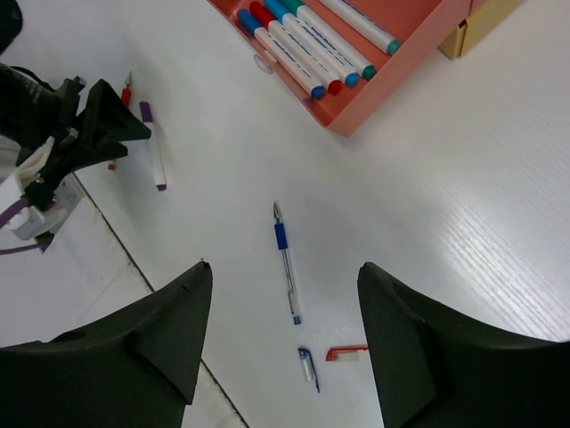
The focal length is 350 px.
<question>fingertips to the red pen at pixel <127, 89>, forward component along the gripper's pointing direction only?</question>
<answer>Approx. 36.6 centimeters</answer>
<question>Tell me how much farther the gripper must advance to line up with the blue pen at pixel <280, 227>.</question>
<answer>Approx. 16.9 centimeters</answer>
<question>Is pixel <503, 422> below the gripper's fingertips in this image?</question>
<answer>Yes</answer>
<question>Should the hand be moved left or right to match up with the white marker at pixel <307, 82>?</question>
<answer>Right</answer>
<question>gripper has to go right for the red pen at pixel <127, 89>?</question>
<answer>No</answer>
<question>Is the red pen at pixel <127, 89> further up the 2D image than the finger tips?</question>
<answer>Yes</answer>
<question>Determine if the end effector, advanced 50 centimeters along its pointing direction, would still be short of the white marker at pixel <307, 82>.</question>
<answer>No</answer>
